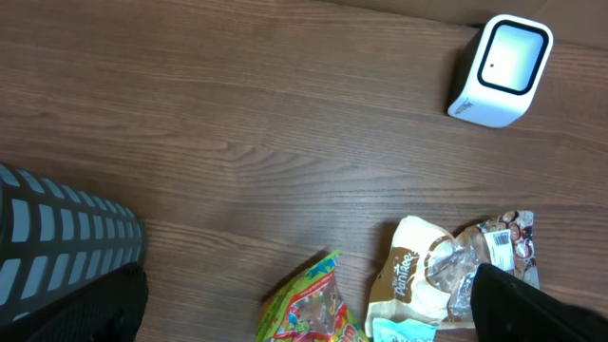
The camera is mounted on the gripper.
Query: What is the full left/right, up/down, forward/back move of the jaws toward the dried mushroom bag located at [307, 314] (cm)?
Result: Right: 0.3 centimetres, down: 22.7 centimetres, forward: 17.1 centimetres
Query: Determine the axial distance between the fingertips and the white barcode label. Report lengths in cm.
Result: 23.4 centimetres
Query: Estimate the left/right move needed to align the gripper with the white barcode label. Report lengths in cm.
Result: Right: 23.7 centimetres
